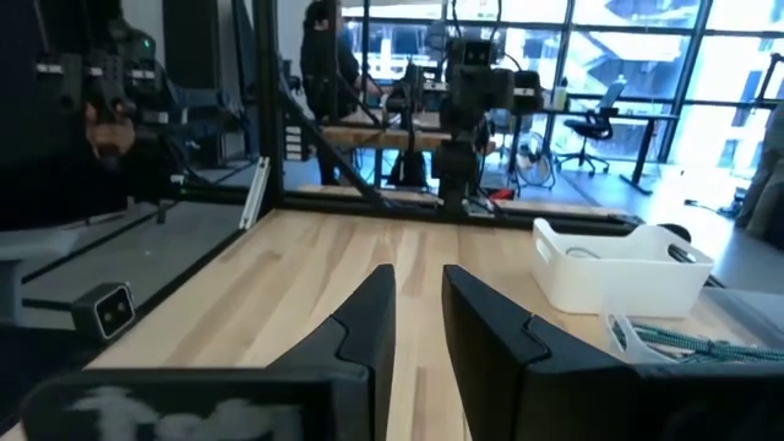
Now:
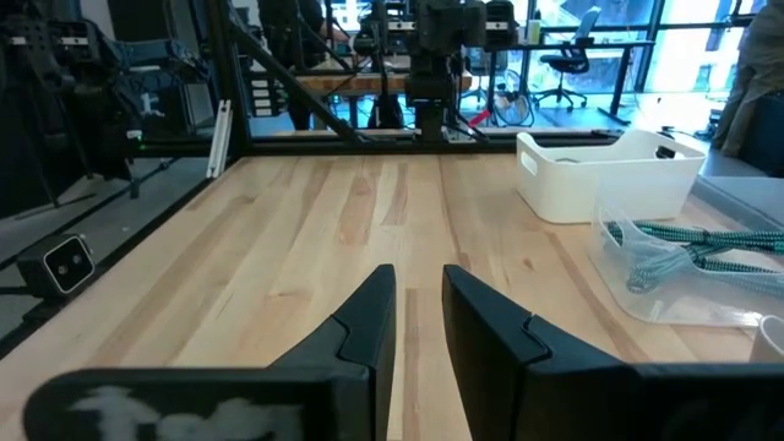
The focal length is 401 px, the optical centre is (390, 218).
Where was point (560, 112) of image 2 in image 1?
[581, 175]
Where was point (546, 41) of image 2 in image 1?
[572, 107]
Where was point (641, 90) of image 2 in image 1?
[664, 160]
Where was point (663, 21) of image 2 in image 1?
[688, 97]
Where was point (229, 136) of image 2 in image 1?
[264, 190]
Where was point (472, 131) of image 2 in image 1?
[491, 206]
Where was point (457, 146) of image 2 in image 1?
[476, 219]
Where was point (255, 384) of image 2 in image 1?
on the gripper
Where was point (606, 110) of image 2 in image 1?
[628, 178]
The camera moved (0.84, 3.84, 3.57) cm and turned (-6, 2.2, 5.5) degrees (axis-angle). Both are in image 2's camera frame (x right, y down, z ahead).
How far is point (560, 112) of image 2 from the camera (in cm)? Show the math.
Match in image 1: (581, 175)
Lens distortion: small
Without the rotation = (581, 175) rotated by (6, -2.2, -5.5) degrees = (559, 115)
Disparity in y = 115 - 112 = 3 px, too small to triangulate
Depth by eye ≈ 415.0 cm
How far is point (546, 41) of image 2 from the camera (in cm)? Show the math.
Match in image 1: (572, 107)
Lens distortion: small
Without the rotation = (572, 107) rotated by (6, -2.2, -5.5) degrees = (546, 46)
Disparity in y = 46 - 41 = 5 px, too small to triangulate
Depth by eye ≈ 434.0 cm
